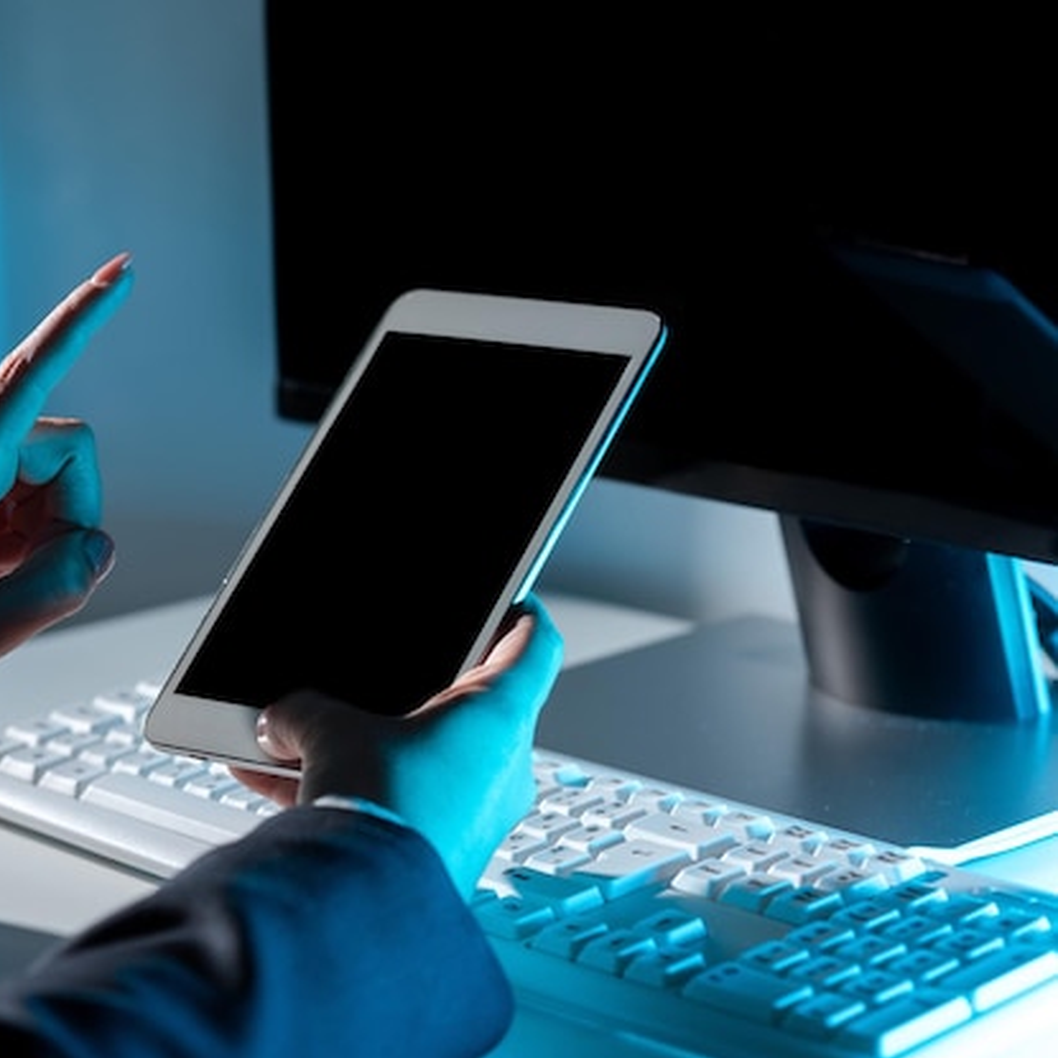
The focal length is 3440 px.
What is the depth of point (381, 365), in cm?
121.6
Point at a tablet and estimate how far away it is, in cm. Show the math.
Location: (411, 513)
Edges: (192, 753), (595, 309)
Size in pixels = √((595 − 192)² + (753 − 309)²) = 600 px
Real size ≈ 20.0 cm
Depth = focal length × real size ÷ size in pixels = 3440 × 20.0 ÷ 600 = 114.7 cm
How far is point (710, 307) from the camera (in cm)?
128.1
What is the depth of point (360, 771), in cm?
100.8
